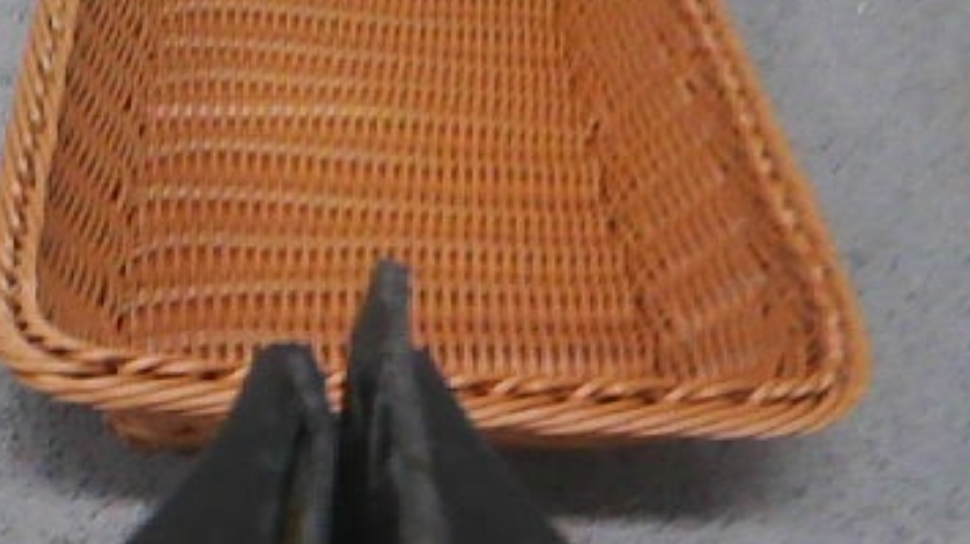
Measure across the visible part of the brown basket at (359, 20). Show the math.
Real size ≈ 24.3 cm
Opposite edges: (15, 105), (766, 105)
Apparent size = 766 - 15 = 751 px
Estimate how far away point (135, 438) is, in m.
0.39
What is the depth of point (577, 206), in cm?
48.1
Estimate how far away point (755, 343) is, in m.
0.40
